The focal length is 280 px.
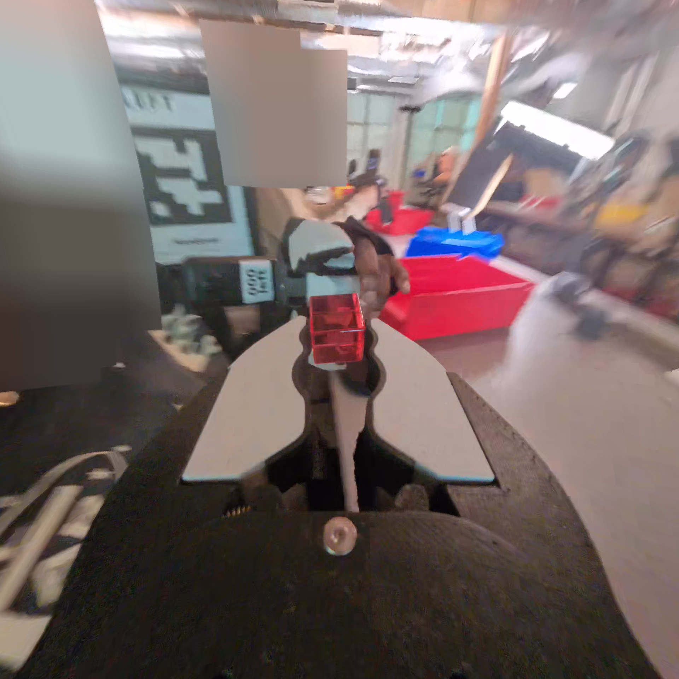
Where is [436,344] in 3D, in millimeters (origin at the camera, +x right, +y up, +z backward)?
(187, -9, -548)

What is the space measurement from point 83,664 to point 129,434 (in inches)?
9.90

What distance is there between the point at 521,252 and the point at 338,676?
3655mm

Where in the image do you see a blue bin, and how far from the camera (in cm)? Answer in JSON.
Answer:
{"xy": [455, 242], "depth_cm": 93.7}

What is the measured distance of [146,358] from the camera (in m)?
0.299

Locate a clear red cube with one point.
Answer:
[336, 316]

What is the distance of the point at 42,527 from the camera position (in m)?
0.172

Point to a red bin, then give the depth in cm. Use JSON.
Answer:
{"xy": [459, 294], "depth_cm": 50.4}

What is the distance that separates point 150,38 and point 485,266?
610.9 cm

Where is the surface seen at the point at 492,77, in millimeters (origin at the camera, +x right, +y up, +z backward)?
(2363, 4054, -4410)

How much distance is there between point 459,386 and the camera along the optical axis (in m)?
0.089

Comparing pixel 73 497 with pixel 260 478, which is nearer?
pixel 260 478

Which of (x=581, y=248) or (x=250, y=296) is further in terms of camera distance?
(x=581, y=248)

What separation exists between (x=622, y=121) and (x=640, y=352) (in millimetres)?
6175

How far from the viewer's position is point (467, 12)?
358.3cm

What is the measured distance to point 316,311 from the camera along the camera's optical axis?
13.5 centimetres

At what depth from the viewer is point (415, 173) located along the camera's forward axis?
15.815 ft

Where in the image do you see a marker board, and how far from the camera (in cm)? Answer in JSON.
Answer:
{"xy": [184, 176], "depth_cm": 50.6}

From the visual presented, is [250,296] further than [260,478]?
Yes

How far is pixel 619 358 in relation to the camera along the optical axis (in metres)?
0.520

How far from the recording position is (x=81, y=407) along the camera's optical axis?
0.229 m
